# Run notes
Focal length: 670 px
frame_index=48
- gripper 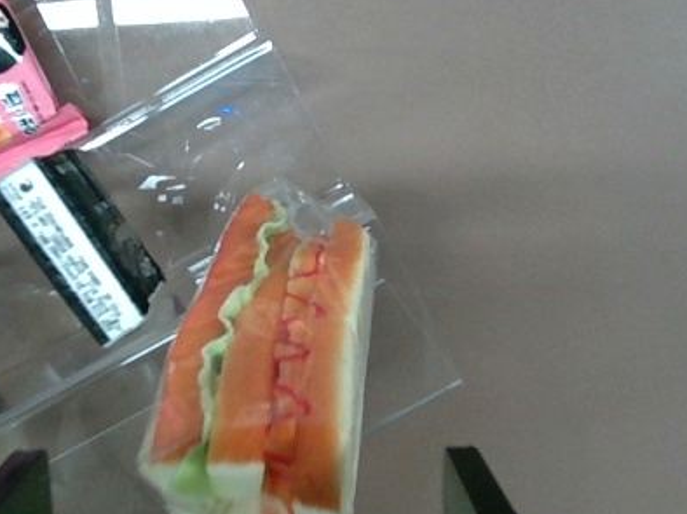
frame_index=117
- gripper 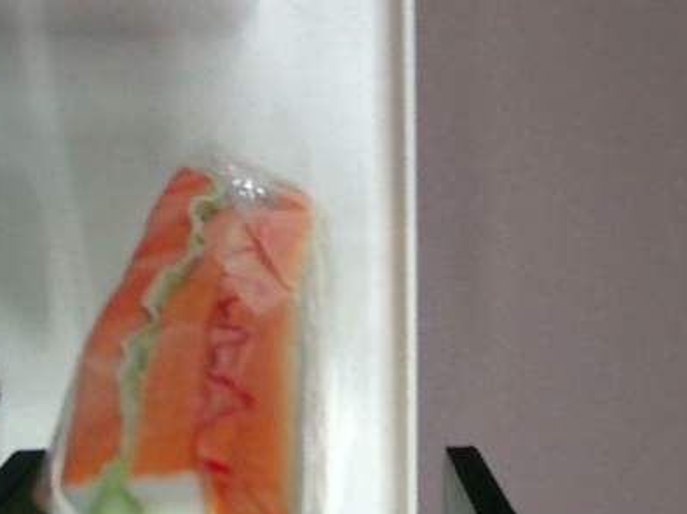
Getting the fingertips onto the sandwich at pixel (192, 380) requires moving 0.01 m to the left, 0.03 m up and 0.02 m back.
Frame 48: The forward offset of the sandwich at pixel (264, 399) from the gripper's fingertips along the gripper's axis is 0.01 m.
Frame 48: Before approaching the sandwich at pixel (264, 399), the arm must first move 0.00 m to the right and 0.01 m up.
